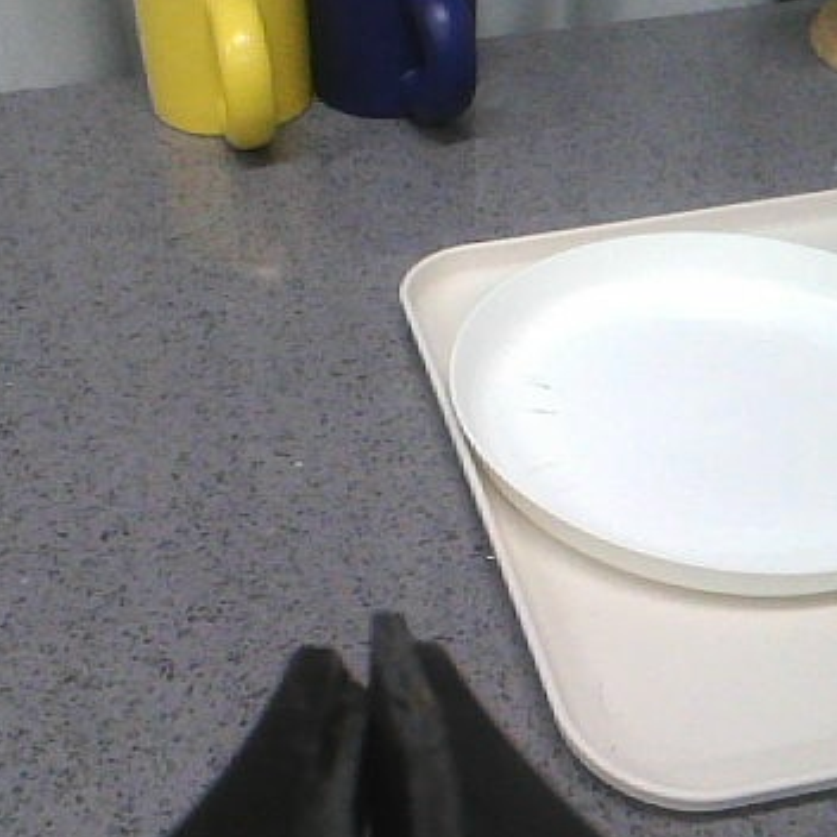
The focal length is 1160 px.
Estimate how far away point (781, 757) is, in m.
0.31
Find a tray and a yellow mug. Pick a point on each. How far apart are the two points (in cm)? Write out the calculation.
Tray: pixel (707, 702), depth ~ 32.0 cm
Yellow mug: pixel (222, 13), depth ~ 54.0 cm
Difference in the image plane ~ 31.5 cm
Depth difference = 54.0 - 32.0 = 22.0 cm
Straight-line distance = sqrt(difference in the image plane**2 + depth difference**2) = sqrt(31.5**2 + 22.0**2) = 38.4 cm
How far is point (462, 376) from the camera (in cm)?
41.6
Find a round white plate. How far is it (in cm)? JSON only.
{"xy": [733, 414], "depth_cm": 40.8}
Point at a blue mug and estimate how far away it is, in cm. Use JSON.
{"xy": [391, 1], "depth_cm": 56.0}
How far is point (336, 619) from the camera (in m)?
0.35
